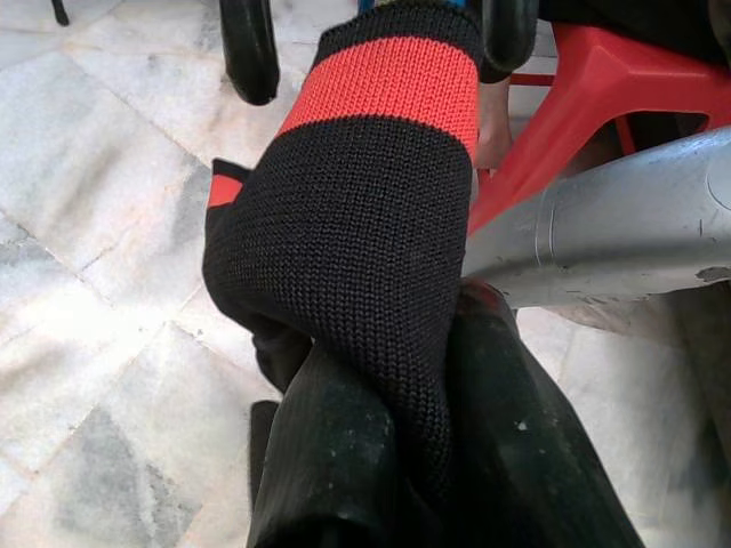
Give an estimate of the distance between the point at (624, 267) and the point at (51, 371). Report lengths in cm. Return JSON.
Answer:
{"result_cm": 82.5}
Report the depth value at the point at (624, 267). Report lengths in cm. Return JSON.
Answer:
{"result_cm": 28.5}
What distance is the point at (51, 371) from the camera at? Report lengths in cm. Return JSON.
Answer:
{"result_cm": 74.5}
